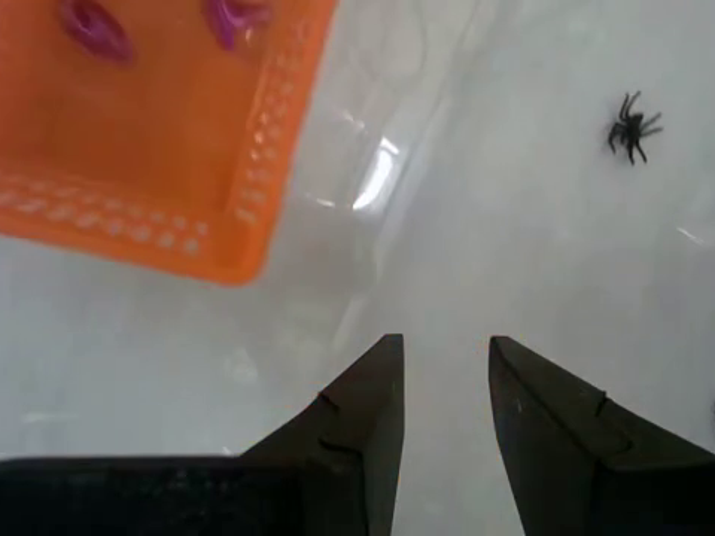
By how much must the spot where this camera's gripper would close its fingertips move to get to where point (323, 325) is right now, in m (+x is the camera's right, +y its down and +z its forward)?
(-0.035, 0.004, 0.102)

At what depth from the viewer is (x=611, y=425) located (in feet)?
0.206

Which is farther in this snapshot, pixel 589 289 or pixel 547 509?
pixel 589 289

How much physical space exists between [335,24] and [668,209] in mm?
192

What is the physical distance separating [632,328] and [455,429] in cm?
11.2

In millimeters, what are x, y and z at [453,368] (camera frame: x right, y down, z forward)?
(46, 48, 226)

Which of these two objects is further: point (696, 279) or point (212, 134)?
point (696, 279)

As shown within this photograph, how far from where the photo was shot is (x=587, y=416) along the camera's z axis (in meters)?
0.066

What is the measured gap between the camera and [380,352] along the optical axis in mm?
95

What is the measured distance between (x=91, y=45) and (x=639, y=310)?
0.272 metres

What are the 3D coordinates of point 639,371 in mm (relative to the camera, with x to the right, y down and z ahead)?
(156, 58, 252)

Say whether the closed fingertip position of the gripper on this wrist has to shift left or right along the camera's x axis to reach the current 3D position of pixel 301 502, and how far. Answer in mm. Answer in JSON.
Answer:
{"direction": "left", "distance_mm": 25}

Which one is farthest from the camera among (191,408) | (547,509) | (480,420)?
(480,420)

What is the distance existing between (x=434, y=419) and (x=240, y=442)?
88 mm

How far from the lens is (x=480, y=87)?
0.690 ft

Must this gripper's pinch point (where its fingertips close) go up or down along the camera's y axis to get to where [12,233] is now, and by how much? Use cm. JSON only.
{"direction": "up", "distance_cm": 2.9}

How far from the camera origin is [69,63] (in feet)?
0.572

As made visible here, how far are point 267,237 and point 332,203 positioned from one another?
65 millimetres

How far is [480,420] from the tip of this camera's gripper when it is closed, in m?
0.143

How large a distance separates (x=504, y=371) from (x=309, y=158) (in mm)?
136

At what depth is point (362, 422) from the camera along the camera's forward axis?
0.067 metres

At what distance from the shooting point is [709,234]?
0.250 metres

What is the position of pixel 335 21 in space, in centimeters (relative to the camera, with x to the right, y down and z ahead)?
(-0.8, -9.8, 19.4)

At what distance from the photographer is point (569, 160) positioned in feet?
0.738

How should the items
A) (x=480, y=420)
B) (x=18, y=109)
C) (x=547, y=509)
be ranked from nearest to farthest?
1. (x=547, y=509)
2. (x=18, y=109)
3. (x=480, y=420)

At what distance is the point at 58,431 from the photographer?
0.632 feet

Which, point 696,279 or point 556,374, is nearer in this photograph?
point 556,374
